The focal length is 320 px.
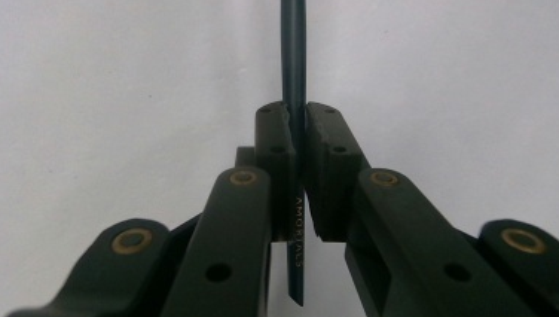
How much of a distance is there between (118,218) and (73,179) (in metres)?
0.02

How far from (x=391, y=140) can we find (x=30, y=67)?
14.7cm

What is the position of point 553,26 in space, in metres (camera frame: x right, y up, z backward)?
(0.123, 0.059, -0.145)

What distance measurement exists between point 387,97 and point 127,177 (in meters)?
0.11

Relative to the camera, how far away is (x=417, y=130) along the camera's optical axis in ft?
0.45

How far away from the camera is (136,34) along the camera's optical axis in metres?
0.13

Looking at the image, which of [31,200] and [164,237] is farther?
[31,200]

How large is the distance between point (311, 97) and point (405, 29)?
0.05m

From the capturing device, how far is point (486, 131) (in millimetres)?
140

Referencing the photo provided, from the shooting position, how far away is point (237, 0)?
5.20 inches

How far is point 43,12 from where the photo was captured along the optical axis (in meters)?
0.12

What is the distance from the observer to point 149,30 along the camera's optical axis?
12.8 cm

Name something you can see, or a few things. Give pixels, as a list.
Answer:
- pencil (293, 49)

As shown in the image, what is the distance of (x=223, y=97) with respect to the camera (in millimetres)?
130

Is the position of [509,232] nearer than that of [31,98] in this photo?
Yes

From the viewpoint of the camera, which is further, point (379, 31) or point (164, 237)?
point (379, 31)

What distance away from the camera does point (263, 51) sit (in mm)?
132

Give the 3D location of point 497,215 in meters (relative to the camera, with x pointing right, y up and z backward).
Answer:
(0.094, -0.024, -0.139)
